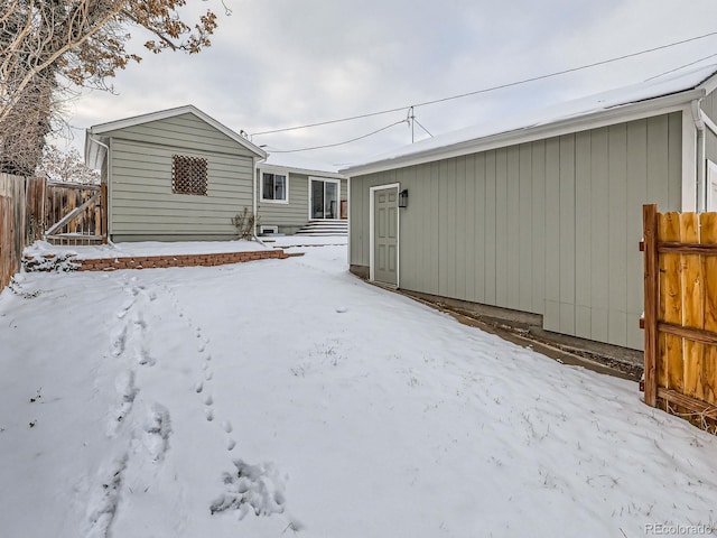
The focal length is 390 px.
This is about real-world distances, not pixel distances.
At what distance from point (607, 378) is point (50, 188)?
1293 centimetres

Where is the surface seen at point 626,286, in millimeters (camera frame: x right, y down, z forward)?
(3097, 200, 4469)

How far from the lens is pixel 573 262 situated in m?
4.98

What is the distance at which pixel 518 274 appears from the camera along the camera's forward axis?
18.4ft

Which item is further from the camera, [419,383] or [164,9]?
[164,9]

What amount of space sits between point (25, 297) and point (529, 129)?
717 cm

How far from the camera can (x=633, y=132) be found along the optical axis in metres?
4.41

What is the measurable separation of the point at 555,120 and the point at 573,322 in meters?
2.60

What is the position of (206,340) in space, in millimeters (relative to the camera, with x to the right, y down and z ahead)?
(-1645, 771, 4195)

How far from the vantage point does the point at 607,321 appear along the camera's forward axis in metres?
4.65

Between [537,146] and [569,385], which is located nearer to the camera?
[569,385]

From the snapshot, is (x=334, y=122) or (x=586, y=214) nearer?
(x=586, y=214)

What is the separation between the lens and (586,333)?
4871mm

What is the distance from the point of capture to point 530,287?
215 inches

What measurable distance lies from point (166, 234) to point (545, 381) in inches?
366

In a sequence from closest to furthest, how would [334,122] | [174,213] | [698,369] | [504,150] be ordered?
[698,369] → [504,150] → [174,213] → [334,122]

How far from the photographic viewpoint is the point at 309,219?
16.2 metres

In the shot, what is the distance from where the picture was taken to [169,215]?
997cm

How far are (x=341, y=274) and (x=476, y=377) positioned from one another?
518 cm

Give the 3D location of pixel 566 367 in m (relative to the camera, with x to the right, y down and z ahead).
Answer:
(2.49, 1.17, 4.64)

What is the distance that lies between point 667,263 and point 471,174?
3.33 m

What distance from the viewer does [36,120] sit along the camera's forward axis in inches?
261

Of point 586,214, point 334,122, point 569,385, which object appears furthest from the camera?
point 334,122
